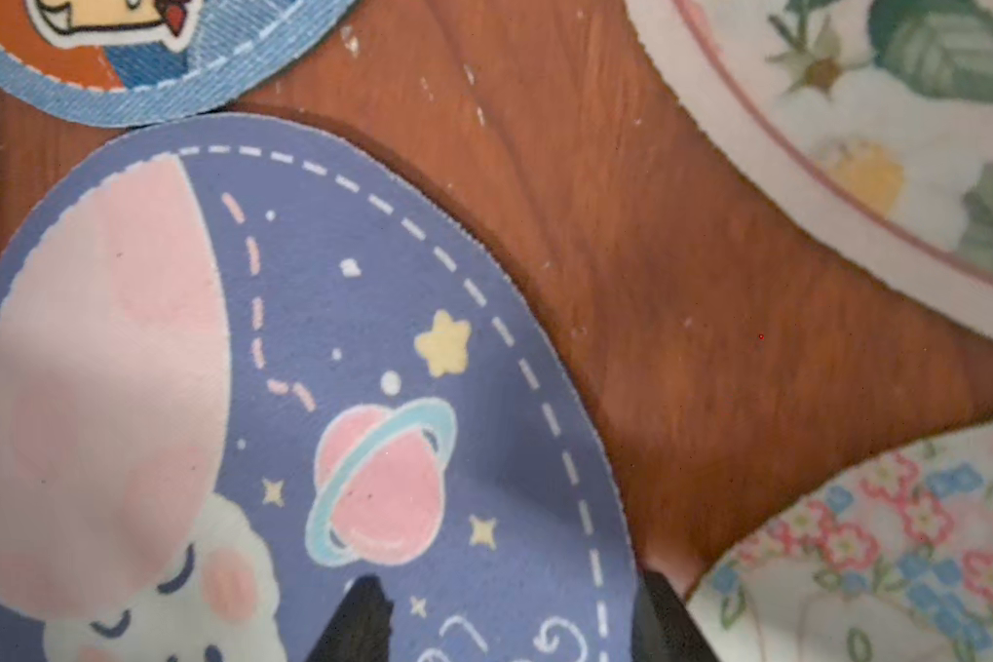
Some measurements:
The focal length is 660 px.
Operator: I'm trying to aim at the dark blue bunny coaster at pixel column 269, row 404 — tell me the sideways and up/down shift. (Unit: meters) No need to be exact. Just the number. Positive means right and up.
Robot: -0.05, +0.00
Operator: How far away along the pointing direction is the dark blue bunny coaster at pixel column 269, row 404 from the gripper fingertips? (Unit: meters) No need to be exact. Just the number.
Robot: 0.04
